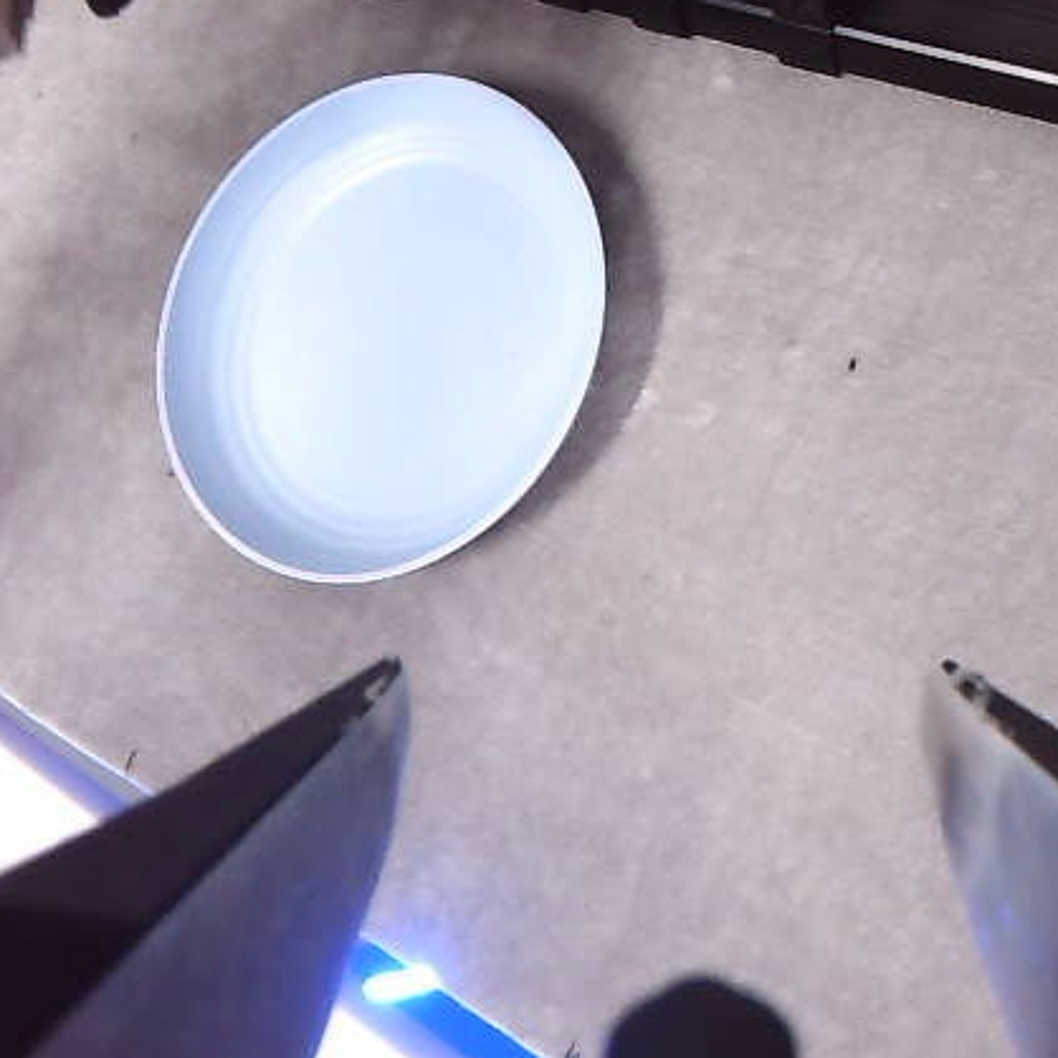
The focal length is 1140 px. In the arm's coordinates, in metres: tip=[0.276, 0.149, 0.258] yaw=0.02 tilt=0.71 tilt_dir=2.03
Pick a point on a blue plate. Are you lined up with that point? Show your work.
Blue plate: pixel (383, 322)
Where the gripper would land if lowered straight down: (949, 747)
Gap right in the picture ≈ -0.216 m
Gap up in the picture ≈ 0.166 m
Picture right, in the arm's axes = (cos(yaw), sin(yaw)) = (cos(0.02), sin(0.02)) = (1.000, 0.020)
Picture up, in the arm's axes = (-sin(yaw), cos(yaw)) = (-0.020, 1.000)
Move = gap right × picture right + gap up × picture up = -0.216 × (1.000, 0.020) + 0.166 × (-0.020, 1.000) = (-0.219, 0.162) m
Goal = tip + move = (0.276, 0.149) + (-0.219, 0.162) = (0.057, 0.311) m
Length of the move = √((-0.219)² + 0.162²) = 0.272 m
Lined up (within 0.02 m)? 0.272 ≥ 0.02, so no
